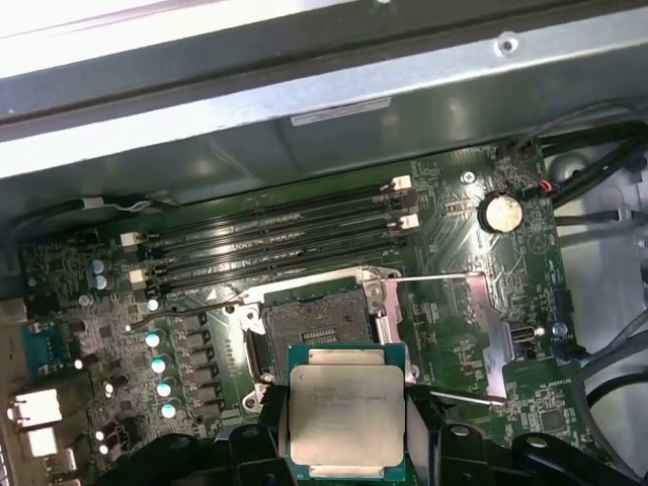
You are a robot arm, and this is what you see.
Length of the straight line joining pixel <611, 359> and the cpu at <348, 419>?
approx. 13 centimetres

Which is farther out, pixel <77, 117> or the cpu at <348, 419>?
the cpu at <348, 419>

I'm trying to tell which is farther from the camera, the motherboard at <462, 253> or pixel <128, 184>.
the motherboard at <462, 253>

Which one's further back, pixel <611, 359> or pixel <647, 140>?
pixel <647, 140>

